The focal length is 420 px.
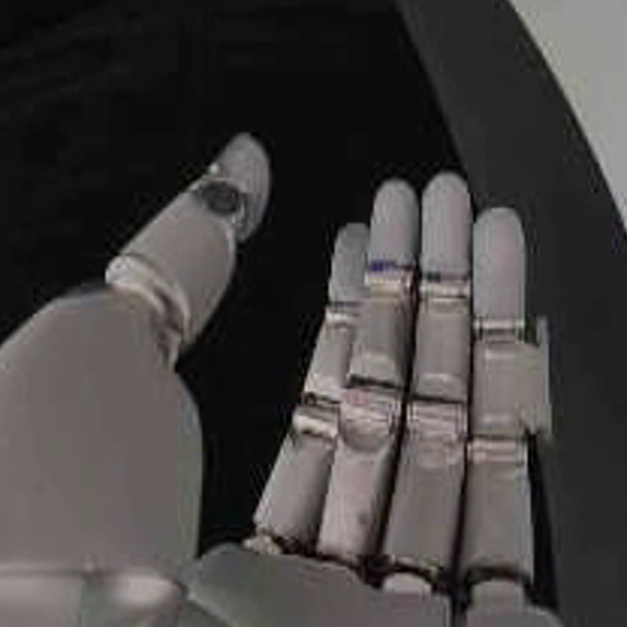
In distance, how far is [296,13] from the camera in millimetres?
916

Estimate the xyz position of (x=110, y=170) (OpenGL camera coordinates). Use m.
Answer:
(-0.427, 0.250, -0.784)

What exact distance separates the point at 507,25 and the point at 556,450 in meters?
0.298

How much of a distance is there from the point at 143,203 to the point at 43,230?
0.778 feet

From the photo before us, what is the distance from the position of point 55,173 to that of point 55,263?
0.664 ft

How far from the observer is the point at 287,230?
28.73 inches

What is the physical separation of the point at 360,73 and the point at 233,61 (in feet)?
0.946

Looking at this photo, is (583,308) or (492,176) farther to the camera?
(492,176)

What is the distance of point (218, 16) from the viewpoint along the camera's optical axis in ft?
3.031

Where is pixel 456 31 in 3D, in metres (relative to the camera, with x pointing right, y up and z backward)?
(0.177, 0.261, -0.435)

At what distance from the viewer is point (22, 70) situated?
36.10 inches

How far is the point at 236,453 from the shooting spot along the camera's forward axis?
0.608 m

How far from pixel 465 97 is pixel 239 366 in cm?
44.5

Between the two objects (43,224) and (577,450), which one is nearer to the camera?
(577,450)

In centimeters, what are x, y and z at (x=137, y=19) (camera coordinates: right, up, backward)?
(-45.5, 65.1, -94.2)

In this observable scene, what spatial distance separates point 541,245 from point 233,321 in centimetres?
47.8

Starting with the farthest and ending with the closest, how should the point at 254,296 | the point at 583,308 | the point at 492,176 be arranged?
the point at 254,296 > the point at 492,176 > the point at 583,308

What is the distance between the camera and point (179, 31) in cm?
91.4

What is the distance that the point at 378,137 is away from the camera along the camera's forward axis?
0.794m

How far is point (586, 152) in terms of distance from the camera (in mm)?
253

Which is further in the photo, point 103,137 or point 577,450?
point 103,137

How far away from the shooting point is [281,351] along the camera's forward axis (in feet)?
2.165

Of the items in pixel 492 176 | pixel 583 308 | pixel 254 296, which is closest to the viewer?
pixel 583 308
